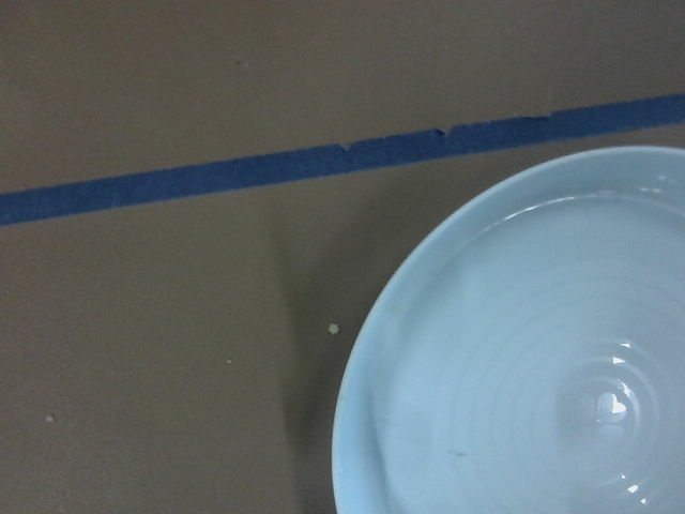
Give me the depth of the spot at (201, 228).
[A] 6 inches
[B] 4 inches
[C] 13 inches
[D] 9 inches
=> [A]
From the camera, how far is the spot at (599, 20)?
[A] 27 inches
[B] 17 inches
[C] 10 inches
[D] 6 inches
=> [D]
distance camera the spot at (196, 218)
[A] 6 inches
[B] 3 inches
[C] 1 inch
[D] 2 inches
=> [A]
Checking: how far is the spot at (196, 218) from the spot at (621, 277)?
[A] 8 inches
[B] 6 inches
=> [B]
